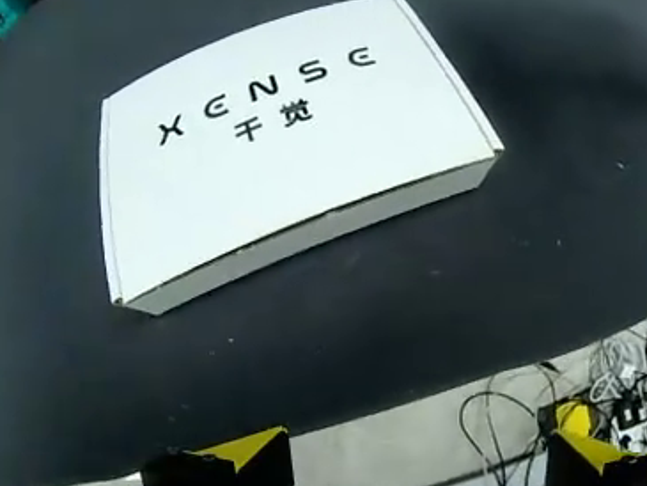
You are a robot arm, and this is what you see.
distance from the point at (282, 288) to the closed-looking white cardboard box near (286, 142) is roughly 0.072 m
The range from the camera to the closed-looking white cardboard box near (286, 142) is 0.172 m.
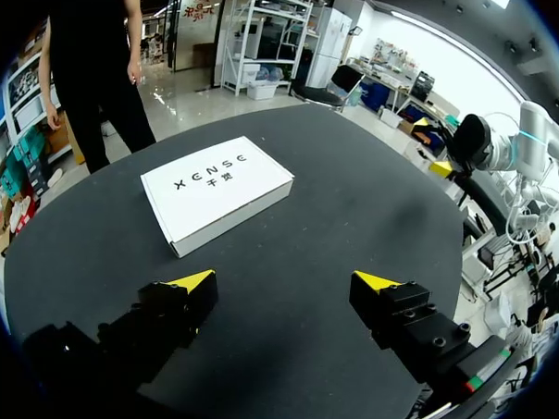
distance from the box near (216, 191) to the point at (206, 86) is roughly 3.431 m
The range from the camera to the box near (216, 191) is 0.248 m.
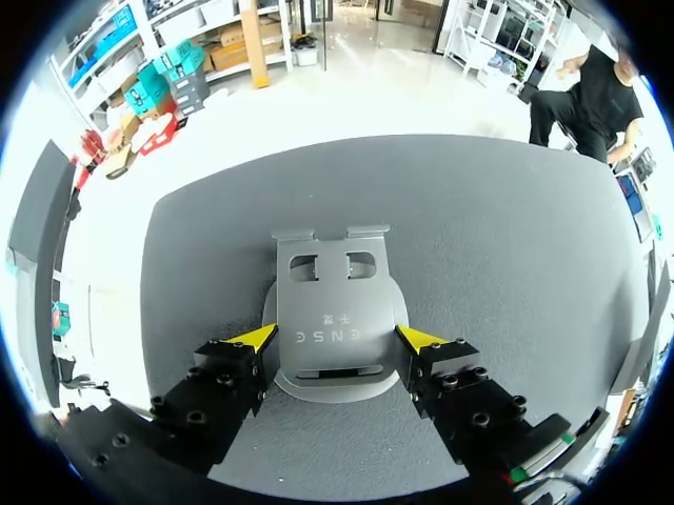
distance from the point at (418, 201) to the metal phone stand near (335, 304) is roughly 0.098 m
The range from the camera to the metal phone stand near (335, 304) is 0.108 m.
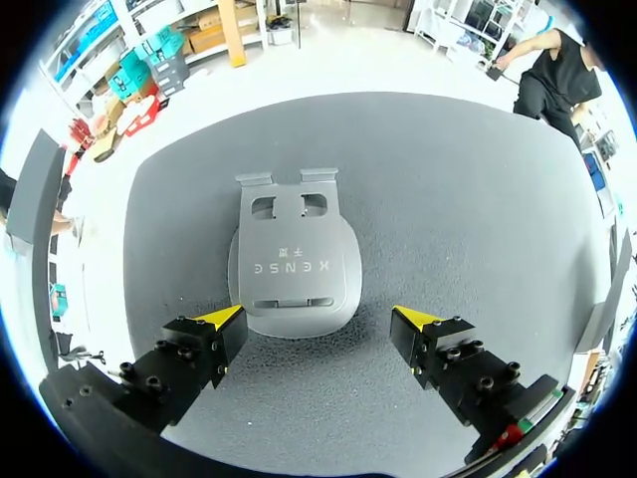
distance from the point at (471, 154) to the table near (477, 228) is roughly 0.079 m
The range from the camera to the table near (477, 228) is 0.136 m.
